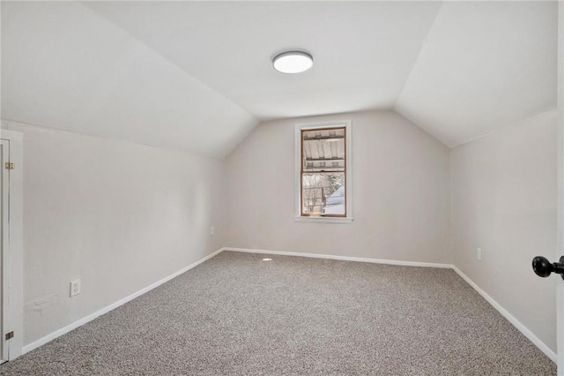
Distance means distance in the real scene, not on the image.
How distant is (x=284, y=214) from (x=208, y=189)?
1321mm

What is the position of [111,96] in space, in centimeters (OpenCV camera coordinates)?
(-142, -76, 210)

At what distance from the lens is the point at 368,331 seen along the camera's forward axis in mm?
2078

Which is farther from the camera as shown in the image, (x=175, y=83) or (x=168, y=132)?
(x=168, y=132)

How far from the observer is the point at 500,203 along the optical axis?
238 cm

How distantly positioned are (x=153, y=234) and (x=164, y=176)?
72cm

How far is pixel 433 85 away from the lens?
7.87 feet

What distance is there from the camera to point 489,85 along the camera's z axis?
6.28 ft

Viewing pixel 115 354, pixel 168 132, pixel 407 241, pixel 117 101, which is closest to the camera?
pixel 115 354

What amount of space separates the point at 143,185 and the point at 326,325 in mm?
2407

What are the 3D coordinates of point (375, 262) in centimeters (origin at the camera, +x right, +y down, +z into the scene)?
(144, 114, 384)

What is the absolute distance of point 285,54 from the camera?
202 centimetres

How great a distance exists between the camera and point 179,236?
3.46 m

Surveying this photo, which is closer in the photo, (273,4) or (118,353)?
(273,4)

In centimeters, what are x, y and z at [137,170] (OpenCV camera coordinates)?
(-160, -19, 278)

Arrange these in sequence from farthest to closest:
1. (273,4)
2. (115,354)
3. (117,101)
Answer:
(117,101) → (115,354) → (273,4)

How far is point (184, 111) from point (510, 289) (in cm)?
362

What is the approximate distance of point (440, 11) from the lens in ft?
5.08

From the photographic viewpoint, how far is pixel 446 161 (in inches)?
142

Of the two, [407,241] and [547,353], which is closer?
[547,353]

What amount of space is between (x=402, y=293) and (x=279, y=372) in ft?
5.84

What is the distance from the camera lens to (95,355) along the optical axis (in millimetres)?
1790

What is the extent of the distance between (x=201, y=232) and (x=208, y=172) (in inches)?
38.1
